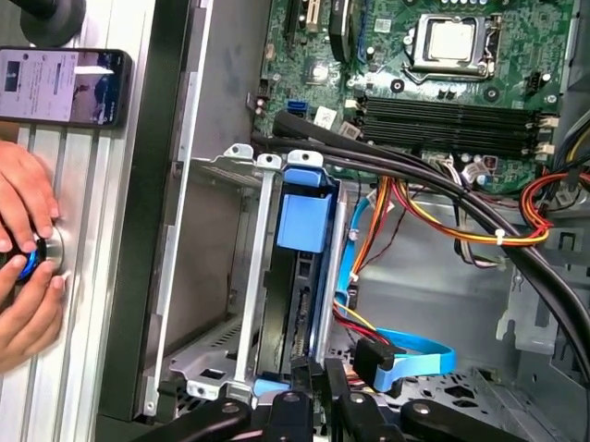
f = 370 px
What's the z-distance of the surface at (288, 16) from the camera (centimetres)? Leave out the unit. Answer: 32.1
The phone at (59, 87) or the surface at (460, 143), farther from camera? Answer: phone at (59, 87)
Determine the distance from the phone at (59, 87) to the surface at (389, 268). [centimetres] Leave out the unit. Answer: 38.0
